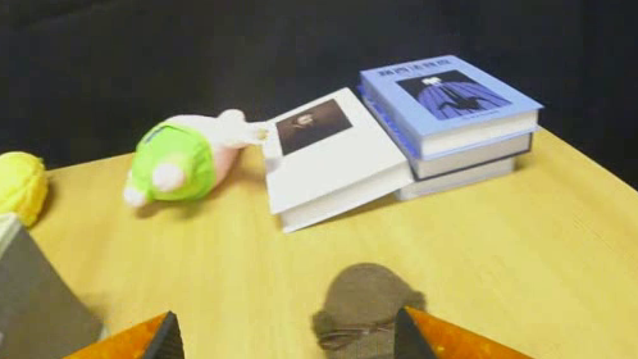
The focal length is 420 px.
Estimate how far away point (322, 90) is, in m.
0.853
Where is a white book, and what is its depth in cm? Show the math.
Pixel: (340, 160)
Endpoints: (267, 183), (384, 133)
Size in pixels = √((384 - 267)² + (183 - 133)²) = 127 px
True size ≈ 16.3 cm
Depth = focal length × true size / size in pixels = 420 × 16.3 / 127 = 53.9 cm
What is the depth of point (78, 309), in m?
0.321
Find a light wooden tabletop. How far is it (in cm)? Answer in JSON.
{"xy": [250, 282], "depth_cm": 41.1}
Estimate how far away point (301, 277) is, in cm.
40.4
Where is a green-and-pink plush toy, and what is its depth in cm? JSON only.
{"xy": [179, 160], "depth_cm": 50.6}
